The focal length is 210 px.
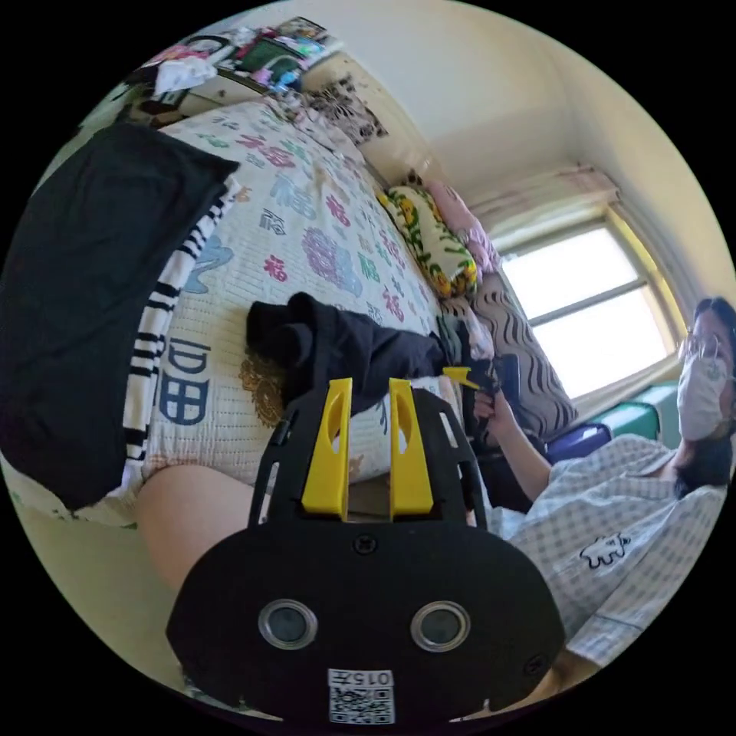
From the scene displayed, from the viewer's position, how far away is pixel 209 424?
6.56 inches

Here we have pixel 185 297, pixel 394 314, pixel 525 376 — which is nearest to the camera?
pixel 185 297

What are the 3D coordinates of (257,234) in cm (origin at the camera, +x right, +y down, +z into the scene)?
(-18.7, -23.1, 27.8)

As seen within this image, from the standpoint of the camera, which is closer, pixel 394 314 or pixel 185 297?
pixel 185 297

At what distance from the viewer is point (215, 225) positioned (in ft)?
0.644

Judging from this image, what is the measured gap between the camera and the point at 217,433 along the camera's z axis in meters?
0.172

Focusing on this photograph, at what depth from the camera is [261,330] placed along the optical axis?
0.762 feet

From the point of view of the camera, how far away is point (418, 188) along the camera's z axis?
135.2 cm

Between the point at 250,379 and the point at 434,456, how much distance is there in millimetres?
217

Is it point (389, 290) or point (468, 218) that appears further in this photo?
point (468, 218)

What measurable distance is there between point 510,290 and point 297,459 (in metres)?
1.900

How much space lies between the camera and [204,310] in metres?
0.190

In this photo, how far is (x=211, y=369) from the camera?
0.183 m

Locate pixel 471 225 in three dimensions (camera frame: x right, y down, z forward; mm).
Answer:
(660, -991, 1126)

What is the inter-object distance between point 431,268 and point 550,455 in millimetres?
1244

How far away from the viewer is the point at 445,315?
111.8 cm

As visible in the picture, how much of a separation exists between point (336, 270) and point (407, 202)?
1220 millimetres

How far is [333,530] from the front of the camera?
0.159ft

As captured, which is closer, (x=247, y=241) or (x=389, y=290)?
(x=247, y=241)

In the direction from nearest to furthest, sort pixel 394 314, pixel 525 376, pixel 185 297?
pixel 185 297 → pixel 394 314 → pixel 525 376

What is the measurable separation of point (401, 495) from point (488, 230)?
2170 millimetres

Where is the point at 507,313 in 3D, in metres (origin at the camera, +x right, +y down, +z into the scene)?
(0.897, -0.408, 1.220)

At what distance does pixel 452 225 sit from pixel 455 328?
0.767m
